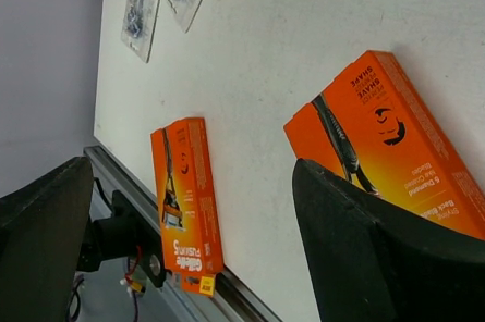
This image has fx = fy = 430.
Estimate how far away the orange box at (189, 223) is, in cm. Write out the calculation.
Actual size ≈ 19.8 cm
Opposite edges: (176, 122), (198, 293)
Apparent size = √((198 - 176)² + (293 - 122)²) = 172 px
Depth = focal length · actual size / apparent size = 430 · 19.8 / 172 = 49.5 cm
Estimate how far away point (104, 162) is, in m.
0.811
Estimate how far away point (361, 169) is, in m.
0.288
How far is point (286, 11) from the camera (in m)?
0.385
